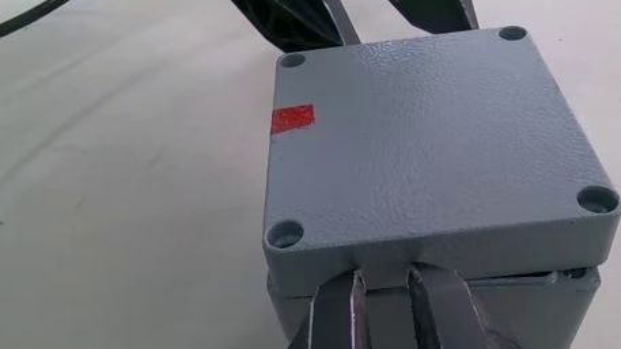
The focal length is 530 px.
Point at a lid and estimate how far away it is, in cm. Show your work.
Location: (430, 148)
Endpoints: (267, 177), (588, 143)
Size in the image = sqrt((588 - 267)**2 + (177 - 143)**2) = 323 px
Real size ~ 6.8 cm
Distance = focal length * real size / size in the image = 530 * 6.8 / 323 = 11.2 cm
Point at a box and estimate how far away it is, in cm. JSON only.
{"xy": [519, 317], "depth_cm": 11.4}
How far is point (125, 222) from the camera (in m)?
0.18
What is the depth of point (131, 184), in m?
0.20
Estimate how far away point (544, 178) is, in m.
0.10
